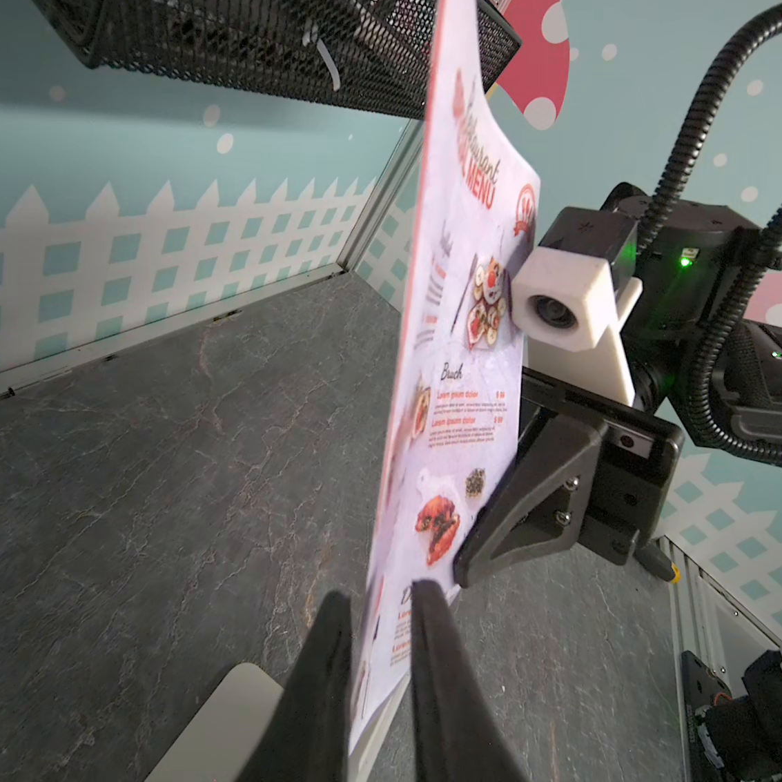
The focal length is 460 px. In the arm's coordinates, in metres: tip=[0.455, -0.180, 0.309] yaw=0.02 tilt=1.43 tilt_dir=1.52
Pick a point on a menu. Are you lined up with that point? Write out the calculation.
Menu: at (451, 441)
Going straight down, the gripper lands: below the picture
Gap right in the picture ≈ 0.034 m
Gap up in the picture ≈ 0.070 m
Picture right, in the arm's axes = (cos(yaw), sin(yaw)) = (cos(0.02), sin(0.02)) = (1.000, 0.020)
Picture up, in the arm's axes = (-sin(yaw), cos(yaw)) = (-0.020, 1.000)
Move = gap right · picture right + gap up · picture up = 0.034 · (1.000, 0.020) + 0.070 · (-0.020, 1.000) = (0.033, 0.071) m
Goal = tip + move = (0.455, -0.180) + (0.033, 0.071) = (0.488, -0.109) m
Length of the move = √(0.033² + 0.071²) = 0.078 m
Lined up (within 0.02 m)? 0.078 ≥ 0.02, so no
